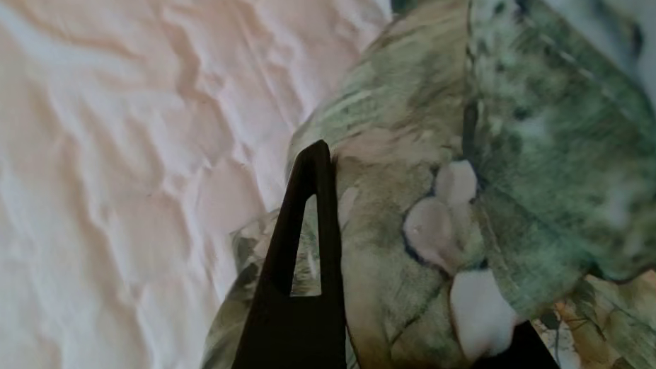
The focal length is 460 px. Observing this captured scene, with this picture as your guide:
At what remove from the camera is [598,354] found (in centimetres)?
35.7

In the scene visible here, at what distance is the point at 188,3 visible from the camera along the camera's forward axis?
1.277 feet

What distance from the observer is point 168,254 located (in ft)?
1.227

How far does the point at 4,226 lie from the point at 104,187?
85 millimetres

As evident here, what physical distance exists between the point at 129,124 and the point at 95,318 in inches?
6.33

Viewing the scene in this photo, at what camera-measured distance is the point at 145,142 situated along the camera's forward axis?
37.9 centimetres

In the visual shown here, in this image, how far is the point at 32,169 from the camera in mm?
370

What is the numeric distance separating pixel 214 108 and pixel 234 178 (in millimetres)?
61

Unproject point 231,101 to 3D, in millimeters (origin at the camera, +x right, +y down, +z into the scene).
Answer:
(-81, -70, 384)

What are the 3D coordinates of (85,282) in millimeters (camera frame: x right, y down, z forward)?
(-197, 80, 367)

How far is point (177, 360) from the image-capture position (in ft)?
1.198

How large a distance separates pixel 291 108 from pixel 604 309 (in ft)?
0.944

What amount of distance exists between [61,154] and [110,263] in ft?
0.326

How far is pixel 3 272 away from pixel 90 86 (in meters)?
0.167

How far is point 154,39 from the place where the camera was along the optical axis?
38.4 centimetres

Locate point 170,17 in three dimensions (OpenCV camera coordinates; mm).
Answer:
(-135, -144, 387)

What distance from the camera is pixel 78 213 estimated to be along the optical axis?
371mm

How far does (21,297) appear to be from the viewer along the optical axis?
361 mm
